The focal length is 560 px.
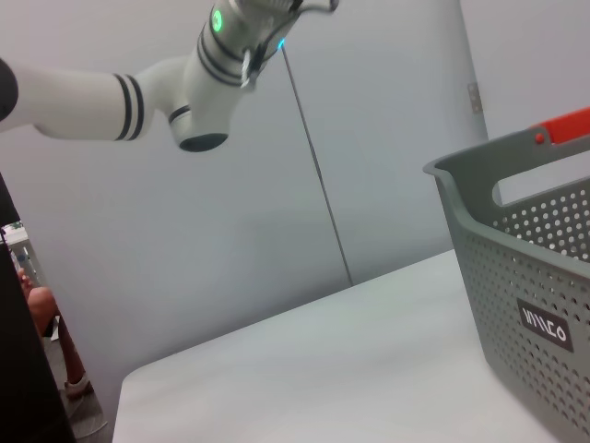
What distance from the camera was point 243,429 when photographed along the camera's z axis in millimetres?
545

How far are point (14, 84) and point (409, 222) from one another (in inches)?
22.72

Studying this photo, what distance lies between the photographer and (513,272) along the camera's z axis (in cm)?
38.1

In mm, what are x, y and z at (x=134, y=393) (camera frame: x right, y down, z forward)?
(-209, 213, 707)

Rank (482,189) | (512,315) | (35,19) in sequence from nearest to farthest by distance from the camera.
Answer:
(512,315) < (482,189) < (35,19)

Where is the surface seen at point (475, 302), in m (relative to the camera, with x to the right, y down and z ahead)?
(0.149, 0.067, 0.480)

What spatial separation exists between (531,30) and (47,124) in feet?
1.845

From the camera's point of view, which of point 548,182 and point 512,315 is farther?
point 548,182

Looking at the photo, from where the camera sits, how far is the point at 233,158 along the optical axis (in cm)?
79.7

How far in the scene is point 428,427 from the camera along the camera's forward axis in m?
0.463

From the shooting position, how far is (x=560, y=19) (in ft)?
2.106

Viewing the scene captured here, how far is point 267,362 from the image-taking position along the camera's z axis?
26.42 inches

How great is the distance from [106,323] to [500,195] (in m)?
0.620

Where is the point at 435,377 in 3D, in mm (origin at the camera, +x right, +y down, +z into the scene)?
(127, 145, 529)

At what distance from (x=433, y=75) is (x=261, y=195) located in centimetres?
30.7

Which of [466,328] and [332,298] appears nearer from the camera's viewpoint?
[466,328]

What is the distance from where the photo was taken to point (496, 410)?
0.458 meters

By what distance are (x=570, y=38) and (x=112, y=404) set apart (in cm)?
75.4

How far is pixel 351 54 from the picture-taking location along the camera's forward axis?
79.8cm

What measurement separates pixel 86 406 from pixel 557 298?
244.1 centimetres

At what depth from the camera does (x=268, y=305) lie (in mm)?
839

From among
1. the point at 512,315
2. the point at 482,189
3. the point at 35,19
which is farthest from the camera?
the point at 35,19

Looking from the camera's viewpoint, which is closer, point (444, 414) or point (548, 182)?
point (444, 414)
